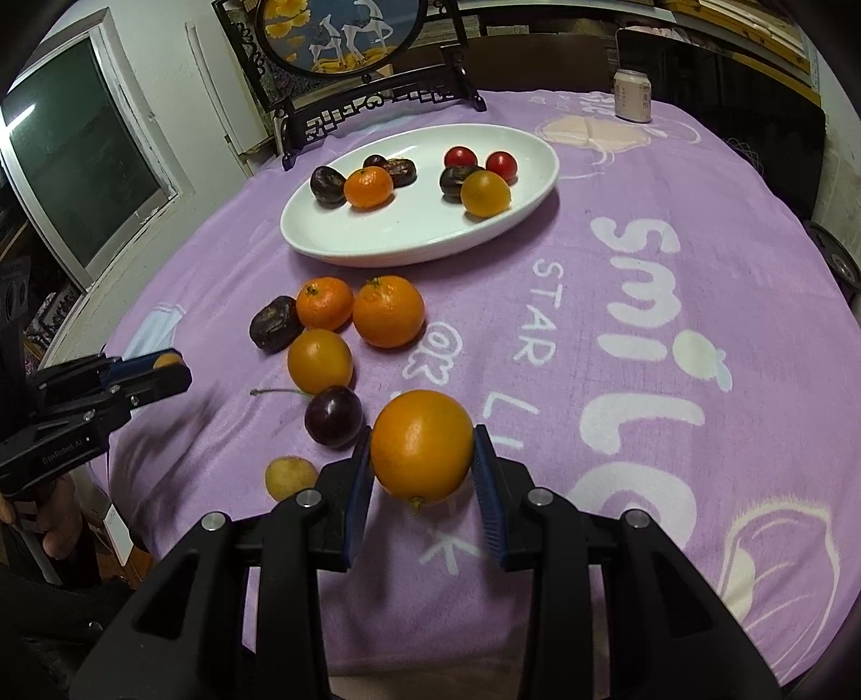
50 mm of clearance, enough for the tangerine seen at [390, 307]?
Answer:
yes
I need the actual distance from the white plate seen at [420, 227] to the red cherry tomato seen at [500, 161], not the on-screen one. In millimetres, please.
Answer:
94 mm
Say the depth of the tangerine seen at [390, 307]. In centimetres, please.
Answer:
17.0 cm
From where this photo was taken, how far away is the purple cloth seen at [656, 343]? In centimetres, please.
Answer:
14.9 cm
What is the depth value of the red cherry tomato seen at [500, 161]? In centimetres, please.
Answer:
24.5 cm
